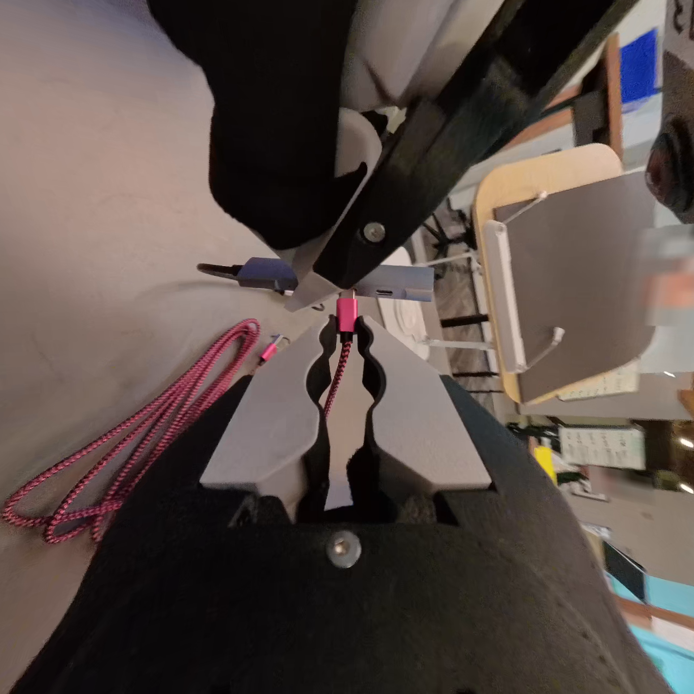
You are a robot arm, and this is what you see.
Of the hub located at (x=394, y=283) and pixel (x=83, y=117), the more remote from the camera is pixel (x=83, y=117).
The distance from the camera to pixel (x=13, y=669) comes out to 13.3 centimetres.
Pixel (x=590, y=367) is farther from the camera than pixel (x=384, y=244) by 38.2 centimetres.
Pixel (x=106, y=77) appears at a camera distance of 18.6 centimetres.
A string stretched from pixel (x=454, y=405) to the hub located at (x=394, y=283) would measure 8.2 centimetres.
Measured from the camera, pixel (x=454, y=405) is 8.3 centimetres away.
